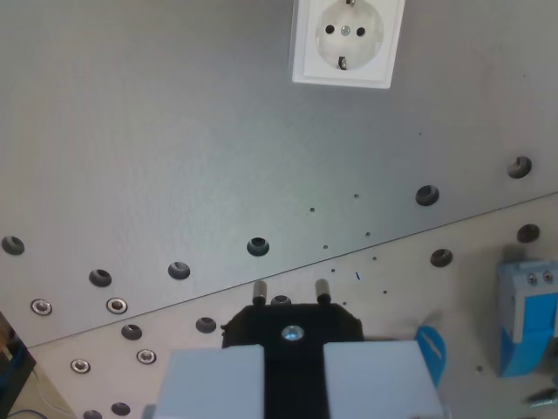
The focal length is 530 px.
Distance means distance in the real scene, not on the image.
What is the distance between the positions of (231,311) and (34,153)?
201mm

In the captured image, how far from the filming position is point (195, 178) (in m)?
0.404

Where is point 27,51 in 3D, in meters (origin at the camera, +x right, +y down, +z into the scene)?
(-0.171, -0.114, 0.361)

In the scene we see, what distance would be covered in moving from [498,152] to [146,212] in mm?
272

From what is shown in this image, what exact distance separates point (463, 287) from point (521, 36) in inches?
8.03

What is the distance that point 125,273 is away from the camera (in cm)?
44.4

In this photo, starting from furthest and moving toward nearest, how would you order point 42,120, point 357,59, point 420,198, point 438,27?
point 420,198 > point 42,120 > point 438,27 > point 357,59

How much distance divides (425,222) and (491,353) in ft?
0.512

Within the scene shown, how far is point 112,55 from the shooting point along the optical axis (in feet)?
1.188

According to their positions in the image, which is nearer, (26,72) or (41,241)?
(26,72)

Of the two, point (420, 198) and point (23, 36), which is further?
point (420, 198)

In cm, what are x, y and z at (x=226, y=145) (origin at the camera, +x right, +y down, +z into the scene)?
(-4.0, -5.6, 39.2)

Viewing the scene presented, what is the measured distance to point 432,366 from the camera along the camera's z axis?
1.501 feet

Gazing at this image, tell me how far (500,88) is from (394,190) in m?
0.102

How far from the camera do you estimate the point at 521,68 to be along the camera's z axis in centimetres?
37.0

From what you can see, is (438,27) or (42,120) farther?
(42,120)

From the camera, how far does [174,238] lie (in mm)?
428

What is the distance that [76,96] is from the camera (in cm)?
37.5

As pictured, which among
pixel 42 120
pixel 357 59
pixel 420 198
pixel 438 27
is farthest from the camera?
pixel 420 198

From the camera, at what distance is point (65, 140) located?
0.389m

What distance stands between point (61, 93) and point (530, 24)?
12.73 inches

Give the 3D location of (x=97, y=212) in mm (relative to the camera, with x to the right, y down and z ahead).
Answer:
(-143, -6, 417)

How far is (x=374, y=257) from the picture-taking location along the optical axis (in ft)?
1.436
